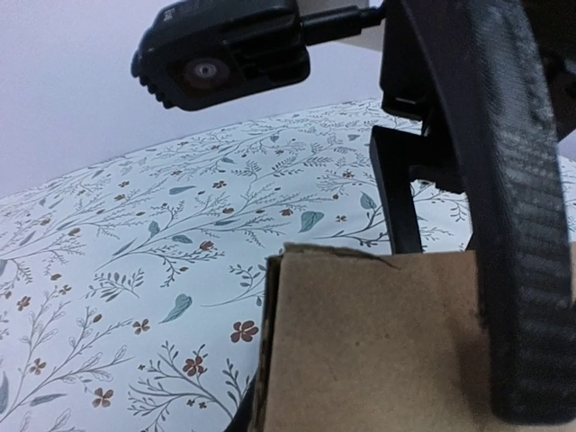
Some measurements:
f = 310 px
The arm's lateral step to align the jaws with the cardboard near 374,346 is 1.5 centimetres right.
